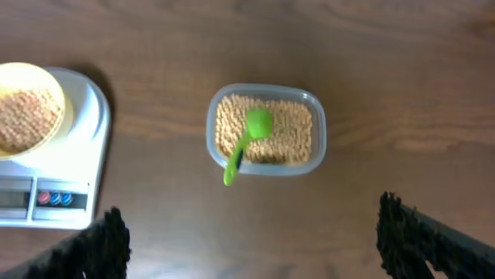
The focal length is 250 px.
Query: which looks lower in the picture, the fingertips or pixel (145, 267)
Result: pixel (145, 267)
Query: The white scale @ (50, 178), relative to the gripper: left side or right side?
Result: left
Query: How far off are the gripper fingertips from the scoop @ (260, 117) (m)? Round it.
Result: ~0.27 m
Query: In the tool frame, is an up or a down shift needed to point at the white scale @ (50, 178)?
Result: down
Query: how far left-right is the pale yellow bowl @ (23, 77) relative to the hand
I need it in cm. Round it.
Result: left: 29 cm
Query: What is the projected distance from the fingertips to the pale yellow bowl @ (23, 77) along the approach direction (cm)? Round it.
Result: ~25 cm
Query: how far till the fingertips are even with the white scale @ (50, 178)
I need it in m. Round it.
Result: ~0.21 m
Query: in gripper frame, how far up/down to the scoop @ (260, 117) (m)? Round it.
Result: down: 0.05 m
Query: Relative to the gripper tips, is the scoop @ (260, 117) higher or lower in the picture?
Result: higher
